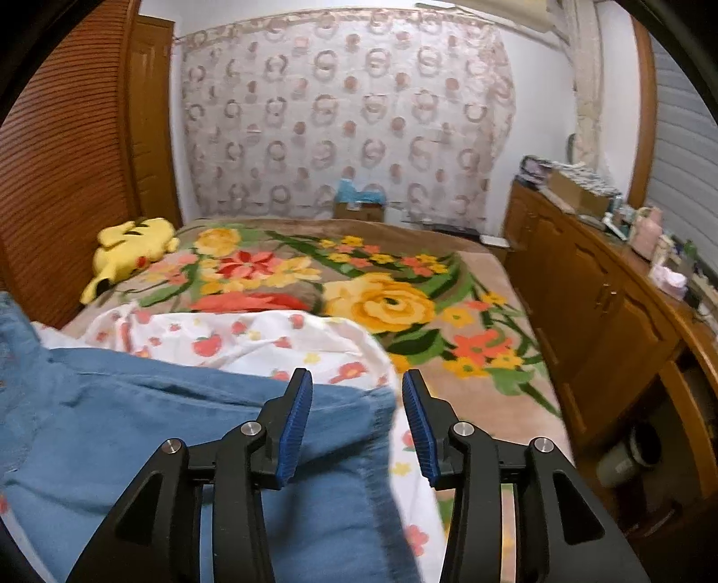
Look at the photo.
<question>Can you estimate how far the spot at pixel <493, 134> is from the spot at pixel <422, 138>? (in m) Answer in a sentence.</question>
<answer>The vector from the spot at pixel <422, 138> to the spot at pixel <493, 134> has a length of 0.47 meters.</answer>
<question>Camera-wise, the spot at pixel <288, 103> or the spot at pixel <208, 158>, which is closer? Answer in a sentence.</question>
<answer>Measured from the camera, the closer of the spot at pixel <288, 103> and the spot at pixel <208, 158> is the spot at pixel <288, 103>.</answer>
<question>What's the 3D distance the spot at pixel <208, 158> to the spot at pixel <186, 146>? (in m) Answer in a sentence.</question>
<answer>The 3D distance between the spot at pixel <208, 158> and the spot at pixel <186, 146> comes to 0.24 meters.</answer>
<question>Along the viewing direction, how far away is the spot at pixel <493, 134>? (in m) Answer in a sentence.</question>
<answer>The distance from the camera to the spot at pixel <493, 134> is 1.37 meters.</answer>
